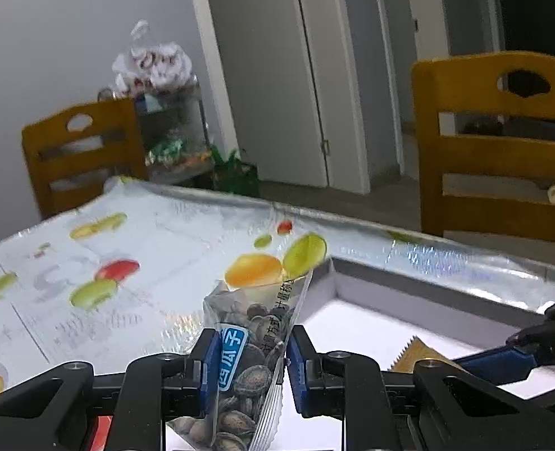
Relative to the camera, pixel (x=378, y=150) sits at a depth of 271 cm.
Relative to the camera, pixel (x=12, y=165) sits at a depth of 124 cm.
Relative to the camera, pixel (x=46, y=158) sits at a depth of 132 cm.
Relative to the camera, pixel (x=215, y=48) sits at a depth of 171 cm.
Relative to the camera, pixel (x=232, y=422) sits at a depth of 13 cm.
